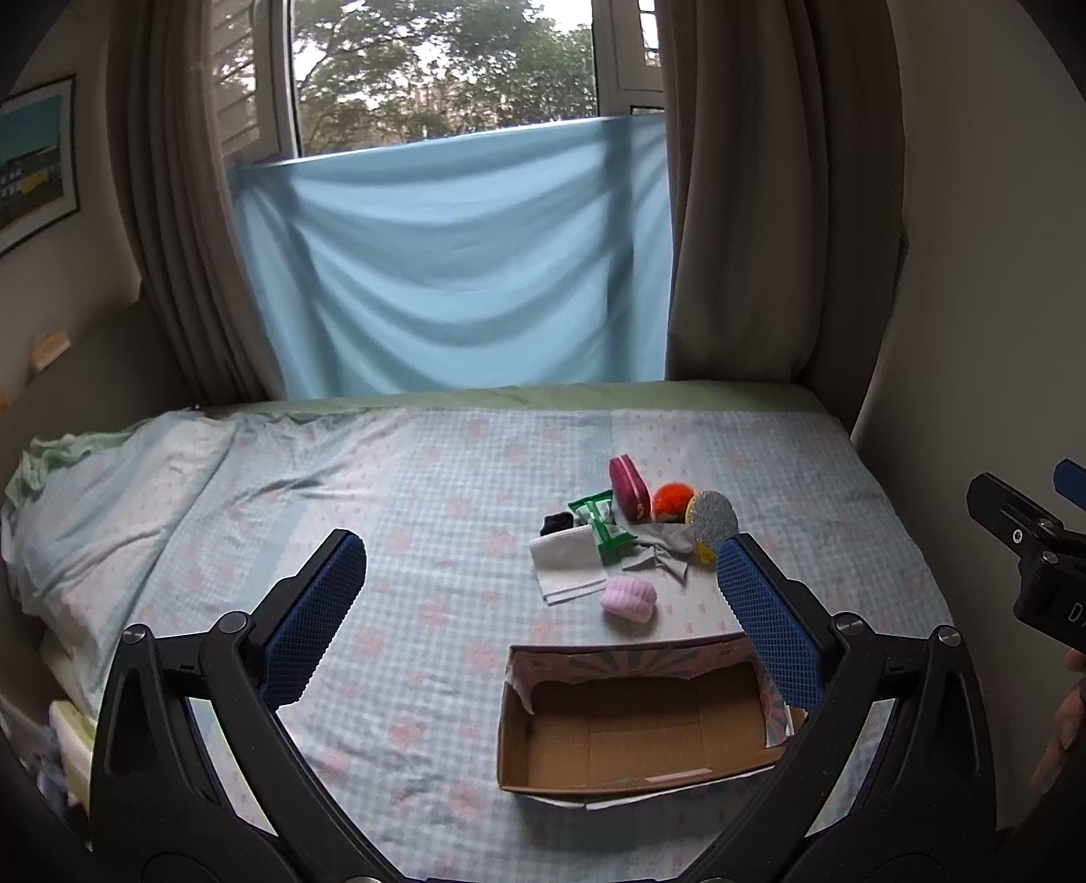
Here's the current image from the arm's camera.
How many centimetres is the pink rolled sock from the camera along each axis? The axes are x right, y forward, z up; give signed x, y, z. (11.2, 50.6, -24.3)
Where would the orange pompom be in the camera's coordinate system (x right, y forward, z up)? Give x, y, z in centimetres. (20.1, 62.2, -13.4)
In the camera's frame, with x right, y forward, z up, what is the (x, y, z) position of the green wipes pack in centimetres? (8.8, 61.8, -16.9)
From the gripper camera's point of view, where exactly is the magenta pouch? Please answer with x, y, z in centimetres using the axes x right, y forward, z up. (13.5, 64.4, -11.4)
Give me the signed offset of the round silver-and-yellow sponge from the camera along each of the axes x right, y forward, z up, in centimetres. (25.6, 58.9, -16.3)
